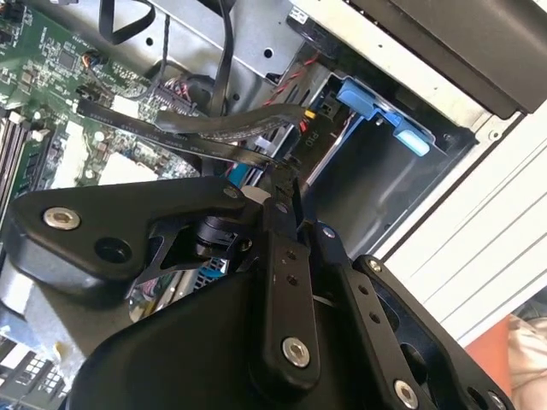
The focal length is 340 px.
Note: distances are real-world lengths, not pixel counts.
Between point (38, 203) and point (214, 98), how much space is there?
145 millimetres

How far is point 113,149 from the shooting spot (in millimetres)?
302

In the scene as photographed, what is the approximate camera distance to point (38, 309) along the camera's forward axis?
6.7cm

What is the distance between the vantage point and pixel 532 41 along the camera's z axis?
122mm

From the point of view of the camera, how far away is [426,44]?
0.405 ft

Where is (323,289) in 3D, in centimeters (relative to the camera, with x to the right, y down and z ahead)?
(1.5, 2.6, 10.2)

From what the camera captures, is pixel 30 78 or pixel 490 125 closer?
pixel 490 125

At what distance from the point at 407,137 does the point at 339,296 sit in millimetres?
88

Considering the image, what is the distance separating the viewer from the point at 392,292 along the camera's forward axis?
0.108 metres

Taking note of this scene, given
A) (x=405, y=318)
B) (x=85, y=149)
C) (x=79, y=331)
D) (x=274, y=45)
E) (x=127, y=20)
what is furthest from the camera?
(x=85, y=149)

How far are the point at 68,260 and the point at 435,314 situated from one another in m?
0.432

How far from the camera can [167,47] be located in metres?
0.273

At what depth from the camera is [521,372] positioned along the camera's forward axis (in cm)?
54.8

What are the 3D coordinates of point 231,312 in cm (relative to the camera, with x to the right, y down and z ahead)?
(-0.9, 2.4, 7.6)

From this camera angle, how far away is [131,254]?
0.233 feet

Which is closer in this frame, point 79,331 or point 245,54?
point 79,331

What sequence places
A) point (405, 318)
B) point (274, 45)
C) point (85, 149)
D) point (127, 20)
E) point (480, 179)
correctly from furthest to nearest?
point (480, 179) > point (85, 149) > point (127, 20) > point (274, 45) > point (405, 318)

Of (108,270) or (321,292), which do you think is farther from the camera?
(321,292)

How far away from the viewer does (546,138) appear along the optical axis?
12.05 inches

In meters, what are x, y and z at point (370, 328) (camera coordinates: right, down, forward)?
(0.023, 0.029, 0.078)

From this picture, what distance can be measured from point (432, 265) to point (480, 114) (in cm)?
27.6

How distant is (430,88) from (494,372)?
0.613 metres
